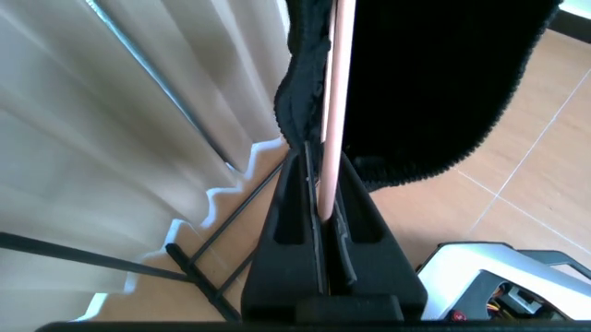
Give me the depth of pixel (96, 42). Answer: 22.7 in.
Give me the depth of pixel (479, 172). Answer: 43.2 in.
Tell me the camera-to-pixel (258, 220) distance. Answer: 46.1 in.
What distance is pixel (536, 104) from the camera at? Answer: 46.2 in.
